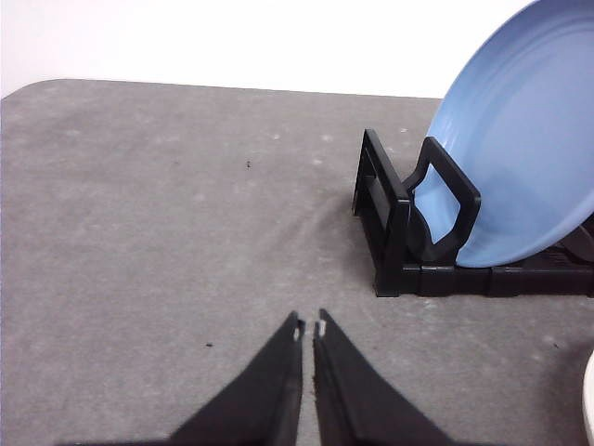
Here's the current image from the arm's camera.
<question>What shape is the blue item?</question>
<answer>It looks round and flat, like a disc.</answer>
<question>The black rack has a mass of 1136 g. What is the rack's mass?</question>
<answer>The rack's mass is 1136 g.</answer>
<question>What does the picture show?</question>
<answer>A light blue plate stands in a black rack on a grey-brown surface, with part of a white object at the right edge and dark gripper fingertips at the bottom.</answer>
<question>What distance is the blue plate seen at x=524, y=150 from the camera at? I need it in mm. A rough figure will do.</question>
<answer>307 mm</answer>
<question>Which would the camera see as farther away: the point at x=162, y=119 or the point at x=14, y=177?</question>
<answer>the point at x=162, y=119</answer>
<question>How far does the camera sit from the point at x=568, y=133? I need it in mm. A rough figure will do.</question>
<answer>271 mm</answer>
